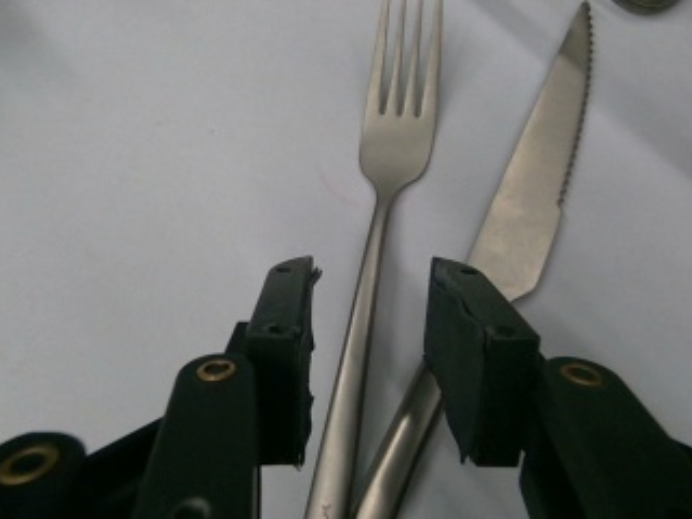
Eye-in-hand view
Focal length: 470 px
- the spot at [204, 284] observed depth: 15.5 cm
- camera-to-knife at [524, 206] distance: 14.3 cm
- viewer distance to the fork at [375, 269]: 14.5 cm
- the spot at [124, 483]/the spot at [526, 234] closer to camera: the spot at [124, 483]
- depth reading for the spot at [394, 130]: 15.6 cm
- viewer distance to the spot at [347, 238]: 15.1 cm
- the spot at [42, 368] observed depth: 15.6 cm
